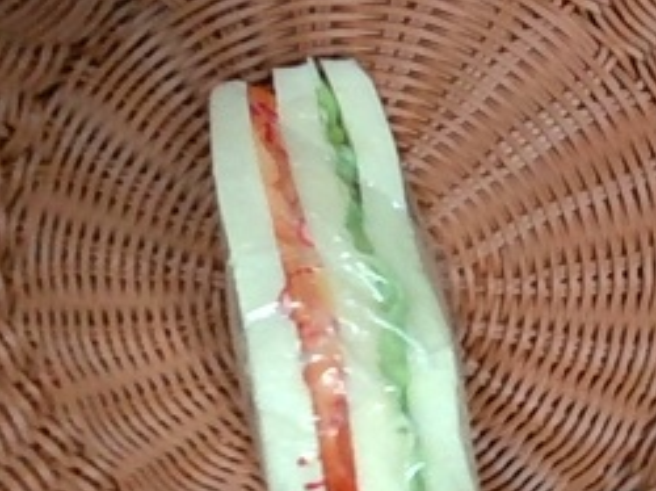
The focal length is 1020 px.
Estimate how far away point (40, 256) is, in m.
0.323
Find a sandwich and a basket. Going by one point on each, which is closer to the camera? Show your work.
Sandwich: at (350, 353), depth ≈ 23.5 cm
Basket: at (631, 169), depth ≈ 31.4 cm
Compare the depths: 23.5 < 31.4
Closer to the camera: sandwich
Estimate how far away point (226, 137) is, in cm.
28.1
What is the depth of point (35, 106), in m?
0.313
